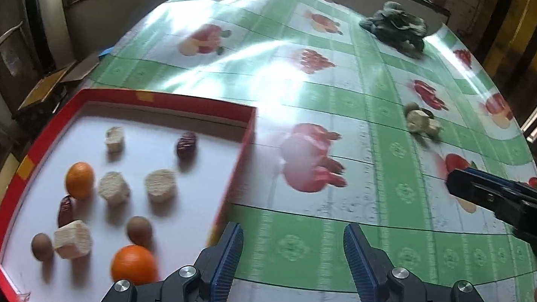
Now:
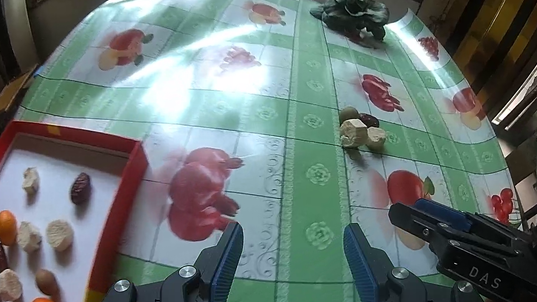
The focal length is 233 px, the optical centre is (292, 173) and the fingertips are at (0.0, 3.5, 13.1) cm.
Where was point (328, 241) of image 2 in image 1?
[412, 198]
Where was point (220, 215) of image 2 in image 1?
[329, 173]
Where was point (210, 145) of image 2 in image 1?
[310, 122]
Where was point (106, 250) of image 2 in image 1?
[229, 197]
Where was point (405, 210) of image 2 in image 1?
[465, 179]
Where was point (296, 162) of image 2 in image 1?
[380, 139]
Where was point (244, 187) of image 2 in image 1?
[345, 154]
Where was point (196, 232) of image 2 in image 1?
[311, 186]
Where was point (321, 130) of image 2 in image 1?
[392, 118]
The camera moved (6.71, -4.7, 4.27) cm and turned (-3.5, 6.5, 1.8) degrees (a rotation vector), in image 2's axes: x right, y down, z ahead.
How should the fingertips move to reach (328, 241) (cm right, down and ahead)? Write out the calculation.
In image 1: (412, 198)
Lens distortion: noticeable, but triangulation still works here
Corrected for the turn = (412, 198) rotated by (3.5, -6.5, -1.8) degrees = (380, 180)
Shift in y = 180 - 241 = -61 px
Pixels from centre = 180 - 173 = 7 px
Depth = (focal length × move down - pixels from centre × move ahead) / shift = (233 × (-4.7) - 7 × 4.27) / (-61) = (-1095.1 - 29.89) / (-61) = -1124.99 / (-61) = 18.4 cm
Right of the camera ≈ 3.0 cm
Down from the camera ≈ 5.6 cm
Offset = (right, down, depth) - fingertips = (3.0, 5.6, 18.4) - (0.0, 3.5, 13.1) = (3.0, 2.1, 5.3) cm
Between the fingers? no
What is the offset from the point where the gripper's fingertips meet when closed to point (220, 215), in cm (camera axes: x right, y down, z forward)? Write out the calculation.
In image 1: (329, 173)
Lens distortion: small
Corrected for the turn = (329, 173) rotated by (3.5, -6.5, -1.8) degrees = (302, 158)
Shift in x = 302 - 220 = 82 px
Pixels from centre = 302 - 292 = 10 px
Depth = (focal length × move right - pixels from centre × move ahead) / shift = (233 × 6.71 - 10 × 4.27) / 82 = (1563.43 - 42.7) / 82 = 1520.73 / 82 = 18.5 cm
Right of the camera ≈ -6.0 cm
Down from the camera ≈ 3.5 cm
Offset = (right, down, depth) - fingertips = (-6.0, 3.5, 18.5) - (0.0, 3.5, 13.1) = (-6.0, 0.0, 5.4) cm
Between the fingers? no
